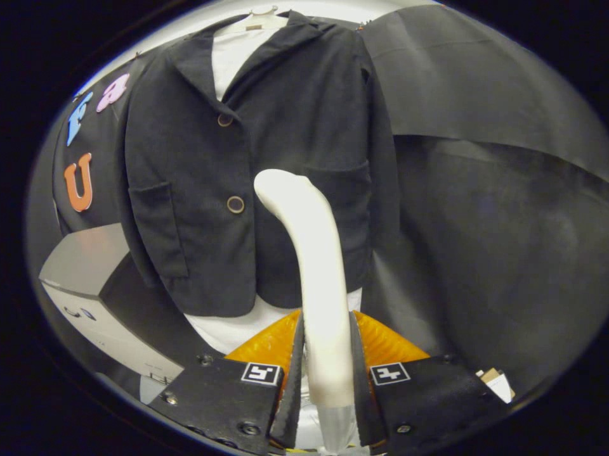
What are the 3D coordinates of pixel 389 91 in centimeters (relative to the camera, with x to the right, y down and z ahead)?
(23.4, -47.9, 43.8)

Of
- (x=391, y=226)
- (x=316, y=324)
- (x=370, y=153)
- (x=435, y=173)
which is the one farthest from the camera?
(x=435, y=173)

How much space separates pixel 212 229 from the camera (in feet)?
0.799

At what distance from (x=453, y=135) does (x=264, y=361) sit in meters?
0.532

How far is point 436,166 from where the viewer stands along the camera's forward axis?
404mm

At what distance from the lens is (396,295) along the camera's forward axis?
726 mm

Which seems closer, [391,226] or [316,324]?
[316,324]

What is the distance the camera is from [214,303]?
271 millimetres

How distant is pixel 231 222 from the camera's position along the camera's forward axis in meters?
0.244

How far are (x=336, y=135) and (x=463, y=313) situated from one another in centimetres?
61.7

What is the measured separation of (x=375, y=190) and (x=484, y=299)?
435 millimetres

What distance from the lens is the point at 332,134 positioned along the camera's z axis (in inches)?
9.24

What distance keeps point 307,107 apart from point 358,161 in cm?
10.7

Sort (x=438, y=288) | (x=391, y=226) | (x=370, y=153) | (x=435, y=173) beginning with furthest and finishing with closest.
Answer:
(x=438, y=288) → (x=435, y=173) → (x=391, y=226) → (x=370, y=153)

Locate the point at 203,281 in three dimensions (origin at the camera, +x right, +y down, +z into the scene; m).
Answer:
(-0.149, 0.087, 0.261)

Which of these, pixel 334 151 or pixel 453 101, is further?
pixel 453 101

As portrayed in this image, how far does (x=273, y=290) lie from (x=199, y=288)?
0.373 ft

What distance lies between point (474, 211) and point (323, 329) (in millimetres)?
441

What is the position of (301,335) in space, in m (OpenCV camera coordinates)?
(-0.004, 0.073, 0.105)

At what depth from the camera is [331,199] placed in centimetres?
26.0

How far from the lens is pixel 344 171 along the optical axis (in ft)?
0.808

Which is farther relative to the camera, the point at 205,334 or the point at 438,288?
the point at 438,288

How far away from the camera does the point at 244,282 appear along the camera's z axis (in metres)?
0.266
